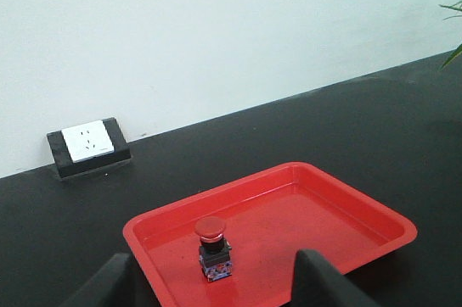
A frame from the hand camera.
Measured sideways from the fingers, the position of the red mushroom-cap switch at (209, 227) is three millimetres to the left.
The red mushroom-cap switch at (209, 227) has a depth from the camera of five hundred four millimetres.
